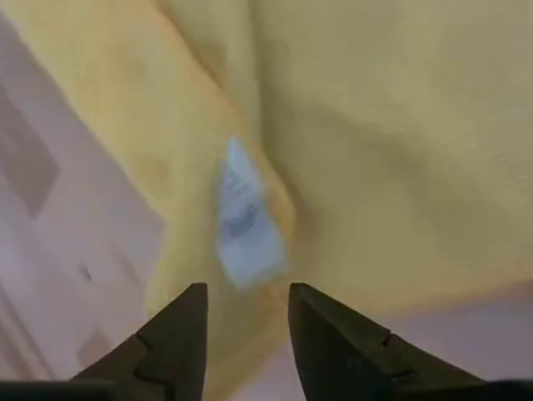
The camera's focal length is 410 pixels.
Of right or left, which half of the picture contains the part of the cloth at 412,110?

right

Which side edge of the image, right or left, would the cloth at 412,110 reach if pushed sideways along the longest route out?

left

